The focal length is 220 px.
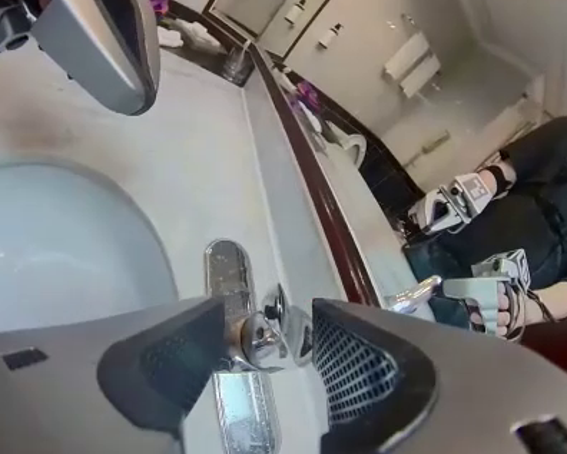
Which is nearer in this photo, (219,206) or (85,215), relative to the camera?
(85,215)

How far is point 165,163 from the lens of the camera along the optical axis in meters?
0.30

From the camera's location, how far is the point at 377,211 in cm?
79.2

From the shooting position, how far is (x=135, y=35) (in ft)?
0.25

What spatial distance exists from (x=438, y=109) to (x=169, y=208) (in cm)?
186.1

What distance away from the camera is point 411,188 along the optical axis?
150.6cm

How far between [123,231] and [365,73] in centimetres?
157.9

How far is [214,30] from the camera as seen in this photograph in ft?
2.22

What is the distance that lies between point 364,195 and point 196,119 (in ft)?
2.11

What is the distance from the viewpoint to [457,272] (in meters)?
0.57

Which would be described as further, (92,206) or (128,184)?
(128,184)

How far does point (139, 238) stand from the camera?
0.736 ft

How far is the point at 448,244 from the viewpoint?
59.6cm

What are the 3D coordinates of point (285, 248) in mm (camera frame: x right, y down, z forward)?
(3, 34, 340)

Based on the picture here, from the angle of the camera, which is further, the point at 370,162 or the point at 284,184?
the point at 370,162

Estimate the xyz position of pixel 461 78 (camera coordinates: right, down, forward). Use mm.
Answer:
(1363, -1038, 1121)

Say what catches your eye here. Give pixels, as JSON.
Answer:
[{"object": "faucet", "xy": [239, 421]}]

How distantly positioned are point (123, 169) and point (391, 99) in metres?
1.75
